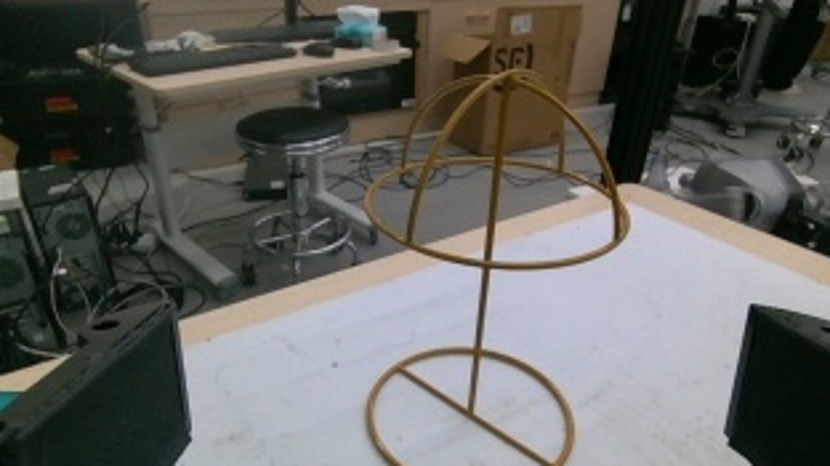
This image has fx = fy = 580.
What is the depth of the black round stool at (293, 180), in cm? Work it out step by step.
True span ≈ 46.3 cm
Edges: (288, 107), (300, 266)
Span in the image = √((300 - 288)² + (266 - 107)²) = 159 px
Depth = focal length × true span / span in the image = 580 × 46.3 / 159 = 168.9 cm
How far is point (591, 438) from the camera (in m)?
0.435
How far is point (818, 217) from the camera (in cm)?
190.5
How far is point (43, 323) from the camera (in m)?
1.455
